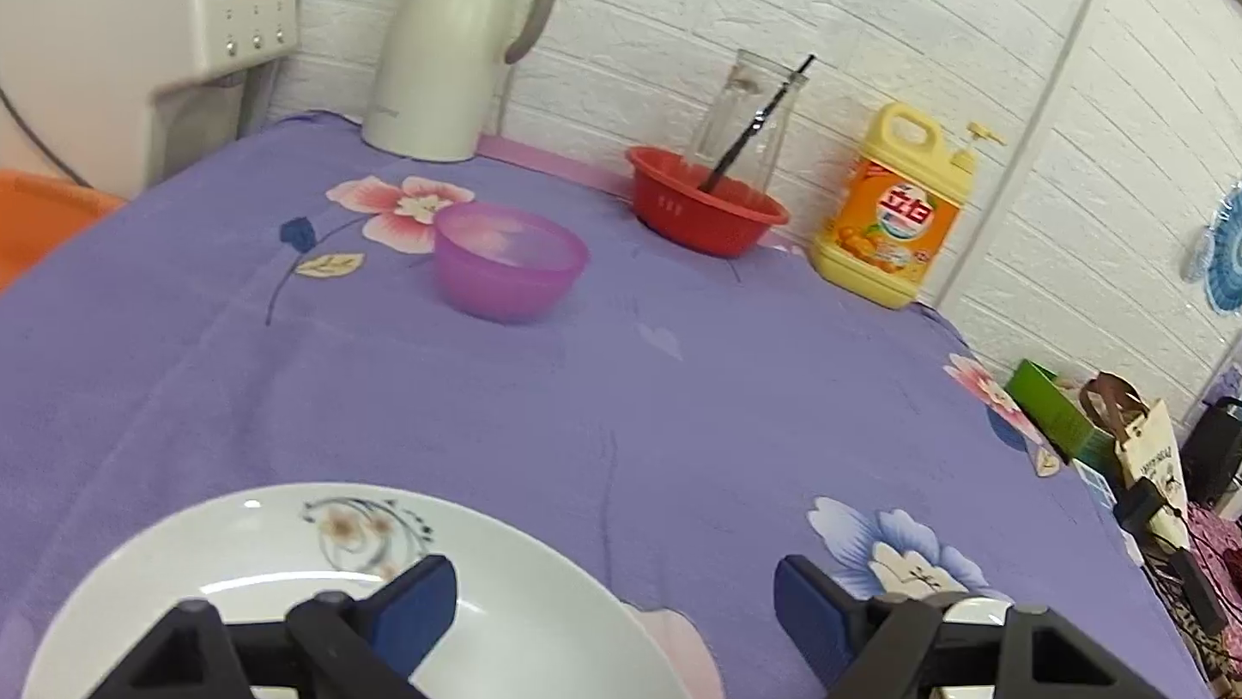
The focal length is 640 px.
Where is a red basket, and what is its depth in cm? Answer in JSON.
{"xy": [722, 221], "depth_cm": 59.4}
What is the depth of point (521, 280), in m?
0.346
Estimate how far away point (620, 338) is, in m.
0.412
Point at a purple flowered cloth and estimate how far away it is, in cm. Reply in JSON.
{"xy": [698, 418], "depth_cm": 36.7}
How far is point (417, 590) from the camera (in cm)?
11.5
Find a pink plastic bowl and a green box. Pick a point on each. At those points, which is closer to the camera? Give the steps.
Pink plastic bowl: pixel (474, 256), depth ≈ 33.4 cm
Green box: pixel (1060, 418), depth ≈ 83.3 cm
Depths: 33.4 < 83.3
Closer: pink plastic bowl
